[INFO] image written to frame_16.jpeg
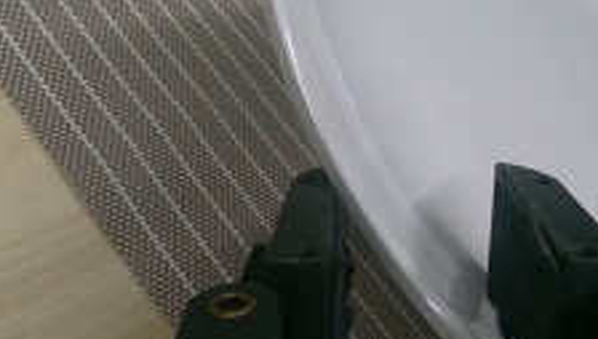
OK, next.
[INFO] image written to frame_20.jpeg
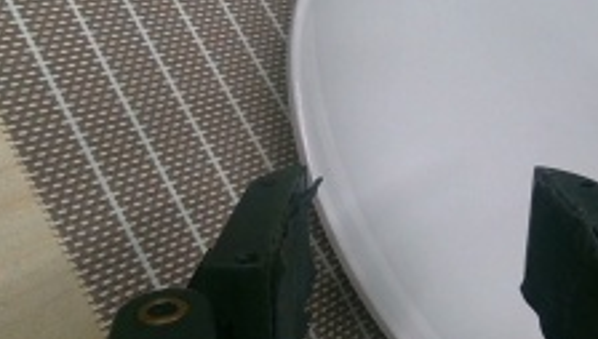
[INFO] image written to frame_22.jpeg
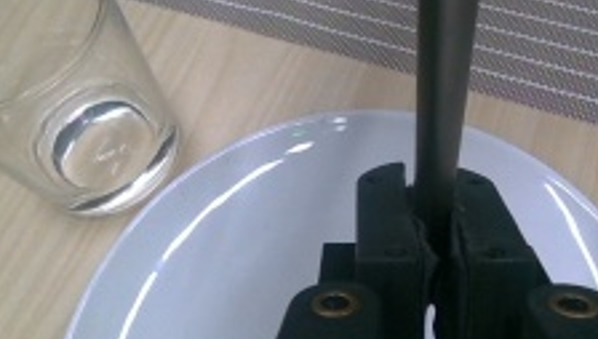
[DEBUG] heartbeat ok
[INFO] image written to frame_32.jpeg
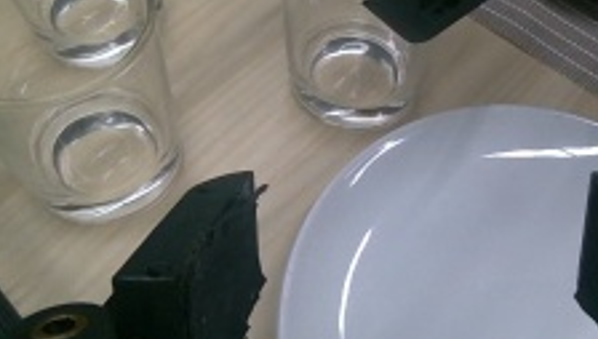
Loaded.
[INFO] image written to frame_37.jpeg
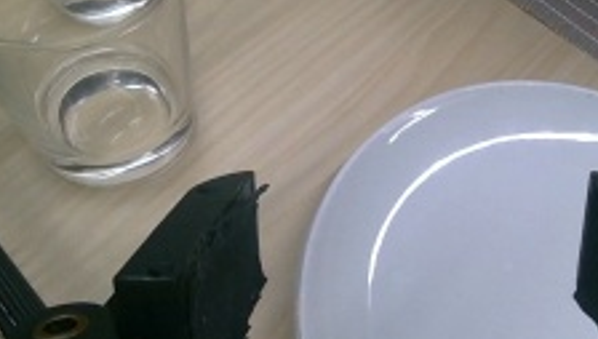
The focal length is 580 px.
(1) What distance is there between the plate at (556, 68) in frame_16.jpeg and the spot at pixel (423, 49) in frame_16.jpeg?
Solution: approximately 5.8 cm
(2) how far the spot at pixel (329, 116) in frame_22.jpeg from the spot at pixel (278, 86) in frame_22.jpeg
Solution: approximately 5.0 cm
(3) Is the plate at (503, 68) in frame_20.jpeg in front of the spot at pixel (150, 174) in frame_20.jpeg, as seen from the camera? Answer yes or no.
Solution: no
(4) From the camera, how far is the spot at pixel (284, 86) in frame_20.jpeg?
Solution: approximately 16.4 cm
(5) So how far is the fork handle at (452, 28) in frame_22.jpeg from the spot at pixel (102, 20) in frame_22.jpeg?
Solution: approximately 14.9 cm
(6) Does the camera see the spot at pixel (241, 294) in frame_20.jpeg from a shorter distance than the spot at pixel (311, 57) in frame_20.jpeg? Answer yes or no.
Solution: yes
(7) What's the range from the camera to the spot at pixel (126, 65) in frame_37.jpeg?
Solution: approximately 18.4 cm
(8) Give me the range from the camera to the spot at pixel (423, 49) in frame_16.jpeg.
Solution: approximately 15.5 cm
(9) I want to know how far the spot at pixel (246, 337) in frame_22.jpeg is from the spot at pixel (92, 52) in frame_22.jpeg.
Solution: approximately 11.0 cm
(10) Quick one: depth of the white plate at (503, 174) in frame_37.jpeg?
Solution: approximately 23.8 cm
